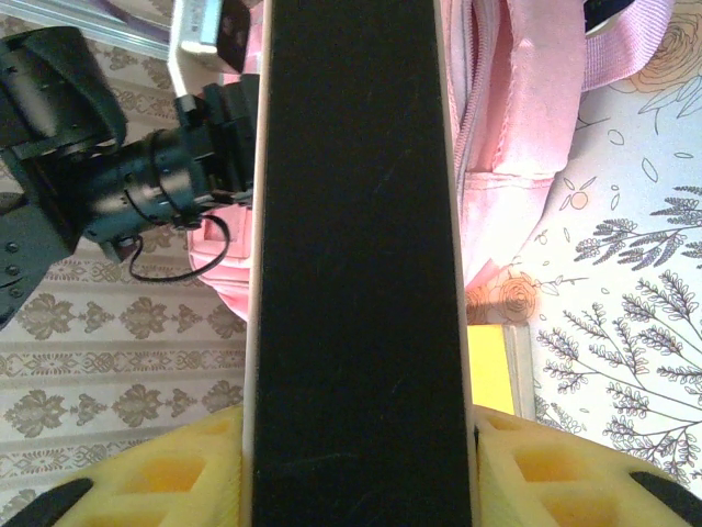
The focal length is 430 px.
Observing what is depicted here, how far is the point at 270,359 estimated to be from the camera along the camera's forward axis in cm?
7.1

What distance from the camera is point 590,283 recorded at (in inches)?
8.41

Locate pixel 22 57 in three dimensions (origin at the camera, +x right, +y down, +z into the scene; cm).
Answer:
(-17.8, -11.0, 22.8)

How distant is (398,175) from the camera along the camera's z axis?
0.262 ft

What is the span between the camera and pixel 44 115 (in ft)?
0.779

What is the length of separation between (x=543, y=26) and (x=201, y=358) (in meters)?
0.700

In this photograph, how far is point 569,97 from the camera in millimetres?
215

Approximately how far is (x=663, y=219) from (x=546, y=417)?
0.116 metres

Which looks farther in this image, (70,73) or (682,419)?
(70,73)

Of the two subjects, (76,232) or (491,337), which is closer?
(491,337)

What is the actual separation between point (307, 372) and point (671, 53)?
0.723ft

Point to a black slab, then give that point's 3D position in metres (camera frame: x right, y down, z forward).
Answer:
(357, 275), at (0.000, 0.002, 0.075)

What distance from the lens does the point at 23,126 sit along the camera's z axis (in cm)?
23.8

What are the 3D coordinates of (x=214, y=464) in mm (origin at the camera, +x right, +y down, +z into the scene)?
(-22, 32, 67)

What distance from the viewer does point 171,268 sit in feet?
2.358

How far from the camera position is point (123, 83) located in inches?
27.34

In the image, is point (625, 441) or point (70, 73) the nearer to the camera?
point (625, 441)

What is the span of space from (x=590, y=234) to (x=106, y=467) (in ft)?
0.730
